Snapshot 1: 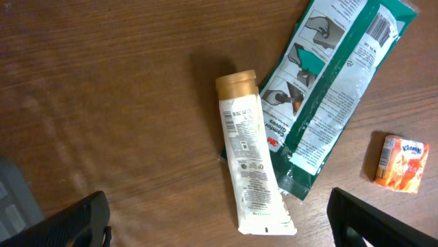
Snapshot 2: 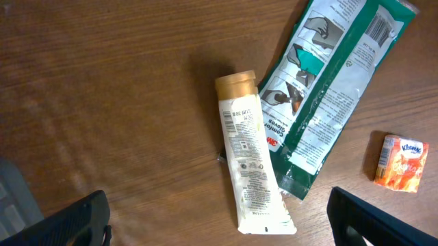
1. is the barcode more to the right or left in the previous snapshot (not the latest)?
right
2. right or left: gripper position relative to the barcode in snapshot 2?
left
